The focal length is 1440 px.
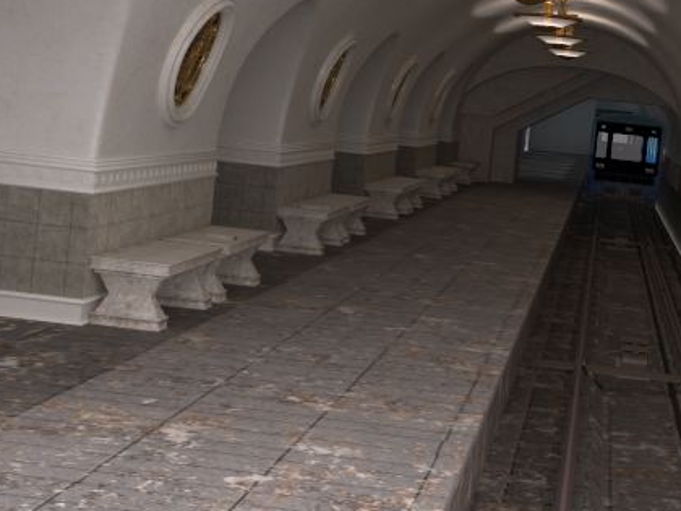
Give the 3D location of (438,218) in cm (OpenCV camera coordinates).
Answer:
(161, -61, 2372)

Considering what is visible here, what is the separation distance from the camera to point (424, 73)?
27.9 meters

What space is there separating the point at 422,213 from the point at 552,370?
8.25 meters

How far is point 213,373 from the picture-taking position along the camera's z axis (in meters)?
9.58

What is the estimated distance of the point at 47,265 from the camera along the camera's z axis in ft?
35.9

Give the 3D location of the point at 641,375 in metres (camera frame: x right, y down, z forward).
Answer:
(3.39, 1.36, 16.15)

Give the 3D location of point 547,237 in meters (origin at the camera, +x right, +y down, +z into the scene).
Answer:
(3.17, -0.26, 21.99)

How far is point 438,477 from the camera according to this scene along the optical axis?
7.44 m

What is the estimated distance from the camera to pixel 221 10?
1214cm

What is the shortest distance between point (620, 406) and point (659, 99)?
22.2 m

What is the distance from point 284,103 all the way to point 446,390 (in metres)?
7.54

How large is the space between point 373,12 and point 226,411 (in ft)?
34.4

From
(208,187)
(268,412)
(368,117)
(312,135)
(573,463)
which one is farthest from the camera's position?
(368,117)

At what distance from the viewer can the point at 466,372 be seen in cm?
1037

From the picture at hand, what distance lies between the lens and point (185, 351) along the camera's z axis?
33.7ft

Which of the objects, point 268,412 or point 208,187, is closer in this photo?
point 268,412

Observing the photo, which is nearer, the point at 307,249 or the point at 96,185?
the point at 96,185

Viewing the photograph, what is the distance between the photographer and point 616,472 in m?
12.5

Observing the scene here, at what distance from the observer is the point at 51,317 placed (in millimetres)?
10975

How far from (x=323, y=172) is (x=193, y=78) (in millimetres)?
6889

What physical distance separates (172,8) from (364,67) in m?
11.1

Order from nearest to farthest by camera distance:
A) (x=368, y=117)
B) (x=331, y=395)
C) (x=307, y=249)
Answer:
(x=331, y=395) < (x=307, y=249) < (x=368, y=117)

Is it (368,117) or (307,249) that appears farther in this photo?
(368,117)
